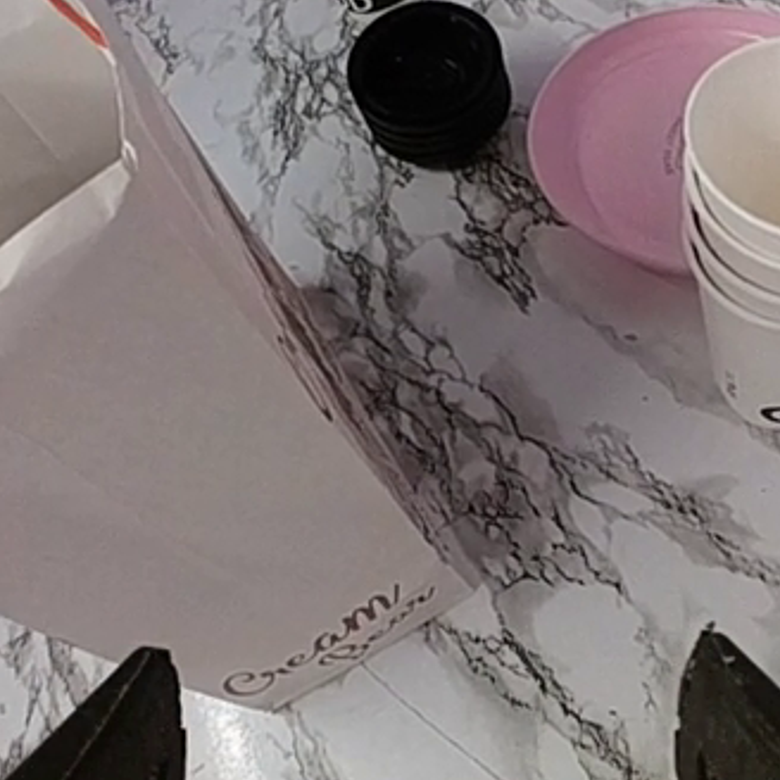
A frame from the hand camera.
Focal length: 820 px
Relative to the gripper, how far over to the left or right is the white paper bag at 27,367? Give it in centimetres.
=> 7.7 centimetres left
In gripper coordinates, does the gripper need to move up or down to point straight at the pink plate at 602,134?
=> down
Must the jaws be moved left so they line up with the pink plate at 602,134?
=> no
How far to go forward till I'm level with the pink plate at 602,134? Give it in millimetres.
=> 388 millimetres
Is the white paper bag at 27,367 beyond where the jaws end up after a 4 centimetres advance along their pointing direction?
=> yes
